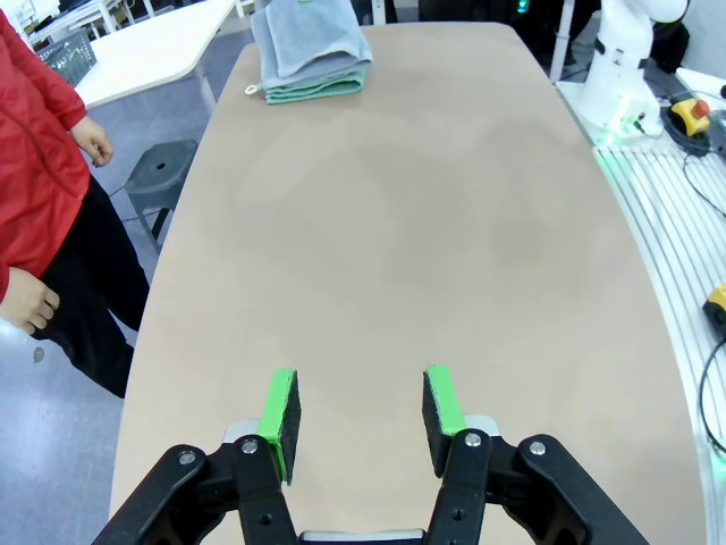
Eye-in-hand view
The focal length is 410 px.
The distance between the lens and the surface at 276,70 is 633 mm.
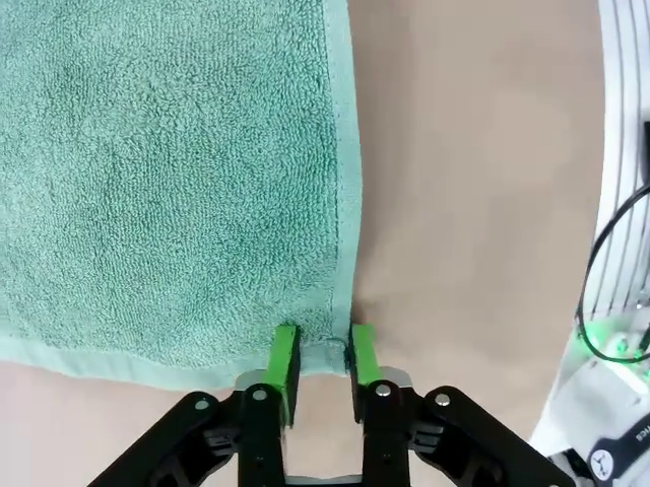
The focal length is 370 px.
The distance between the lens and the surface at 544,201 is 139 mm.
